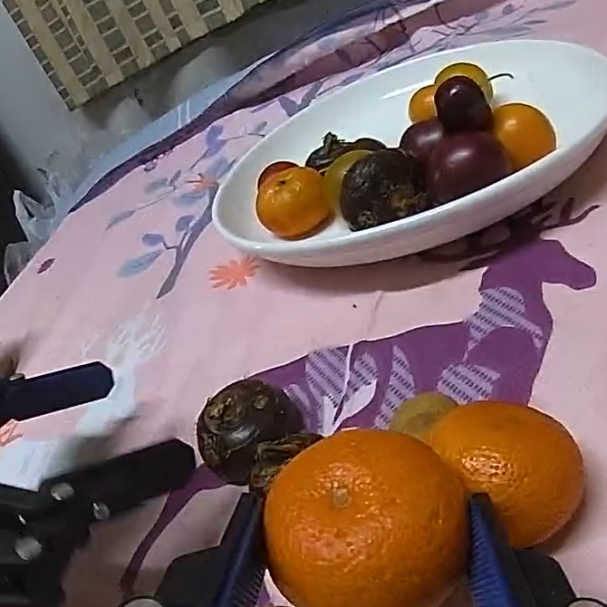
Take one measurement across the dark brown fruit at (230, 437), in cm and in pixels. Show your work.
Actual size ≈ 4.0 cm
Opposite edges: (205, 463), (279, 390)
Size in the image = √((279 - 205)² + (463 - 390)²) = 104 px
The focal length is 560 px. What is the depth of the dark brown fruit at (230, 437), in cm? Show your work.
Distance = focal length · actual size / size in the image = 560 · 4.0 / 104 = 21.5 cm
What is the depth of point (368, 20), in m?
0.535
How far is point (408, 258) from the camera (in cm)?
26.5
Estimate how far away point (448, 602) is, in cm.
14.4
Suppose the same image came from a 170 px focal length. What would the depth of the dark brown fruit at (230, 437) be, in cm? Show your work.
Distance = focal length · actual size / size in the image = 170 · 4.0 / 104 = 6.5 cm
